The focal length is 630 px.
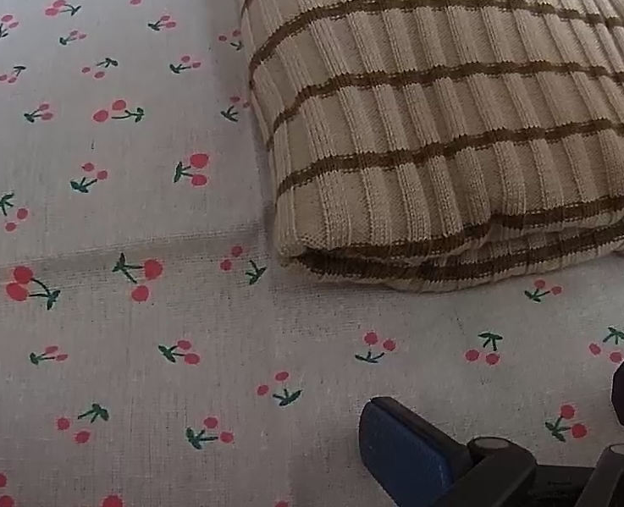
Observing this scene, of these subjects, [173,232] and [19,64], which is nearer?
[173,232]

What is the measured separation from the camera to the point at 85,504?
0.142 meters

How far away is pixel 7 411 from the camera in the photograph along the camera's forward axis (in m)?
0.156

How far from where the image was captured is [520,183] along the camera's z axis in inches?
6.98

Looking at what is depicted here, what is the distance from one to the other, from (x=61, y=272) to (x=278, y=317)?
71 mm

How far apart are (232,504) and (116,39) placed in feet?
0.641

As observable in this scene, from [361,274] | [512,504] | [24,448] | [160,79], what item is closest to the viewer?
[512,504]

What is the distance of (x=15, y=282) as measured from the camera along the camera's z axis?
18.7 cm

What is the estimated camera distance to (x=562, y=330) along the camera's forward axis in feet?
0.601

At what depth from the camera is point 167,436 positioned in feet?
0.517

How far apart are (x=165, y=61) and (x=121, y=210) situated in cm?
7.4

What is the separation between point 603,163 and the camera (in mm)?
181

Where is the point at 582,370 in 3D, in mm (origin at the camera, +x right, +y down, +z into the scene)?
(82, 33, 173)

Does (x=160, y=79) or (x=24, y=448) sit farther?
(x=160, y=79)

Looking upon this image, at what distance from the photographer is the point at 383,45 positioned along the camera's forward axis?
0.193 meters

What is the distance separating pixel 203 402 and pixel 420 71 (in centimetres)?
12.0

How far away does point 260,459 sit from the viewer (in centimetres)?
15.6

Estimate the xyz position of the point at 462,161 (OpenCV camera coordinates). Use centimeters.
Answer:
(4.5, -2.6, 18.0)

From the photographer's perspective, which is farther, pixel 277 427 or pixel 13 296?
pixel 13 296

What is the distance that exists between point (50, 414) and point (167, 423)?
33mm

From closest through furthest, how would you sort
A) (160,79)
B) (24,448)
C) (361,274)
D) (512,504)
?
(512,504) → (24,448) → (361,274) → (160,79)

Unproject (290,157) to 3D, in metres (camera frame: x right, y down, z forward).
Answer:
(-0.006, -0.028, 0.182)

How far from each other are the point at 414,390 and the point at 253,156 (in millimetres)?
95
